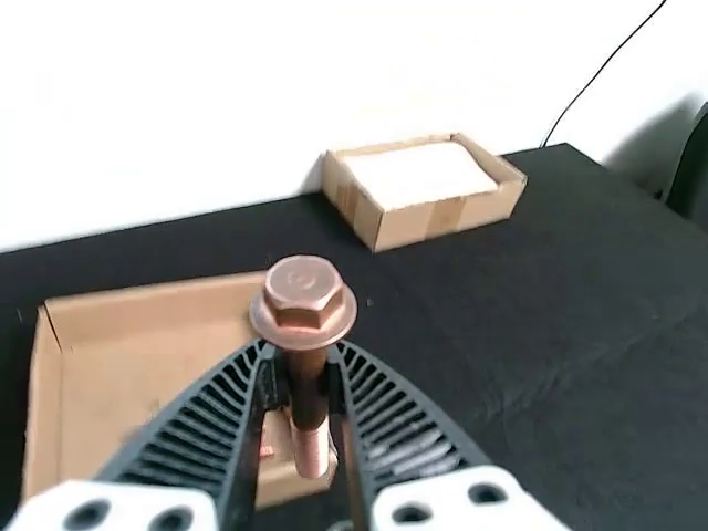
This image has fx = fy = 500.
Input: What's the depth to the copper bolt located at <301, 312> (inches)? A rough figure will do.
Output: Approximately 4 in.
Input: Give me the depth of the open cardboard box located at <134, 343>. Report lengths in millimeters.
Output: Looks like 334 mm.
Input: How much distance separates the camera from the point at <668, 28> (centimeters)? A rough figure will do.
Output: That's 65 cm.
